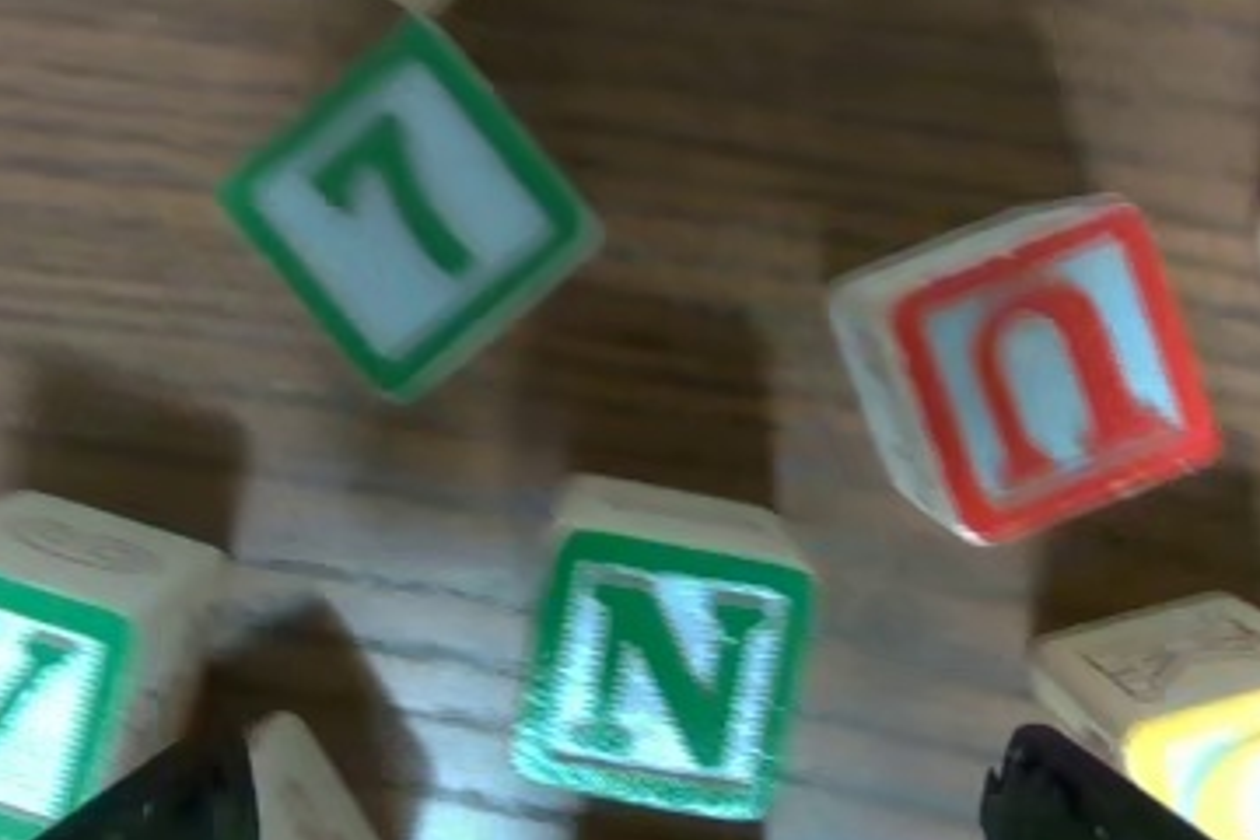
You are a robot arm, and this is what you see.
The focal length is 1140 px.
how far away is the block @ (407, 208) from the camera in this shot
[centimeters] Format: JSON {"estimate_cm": 11.9}
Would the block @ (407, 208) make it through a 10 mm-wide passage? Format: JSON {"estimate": false}
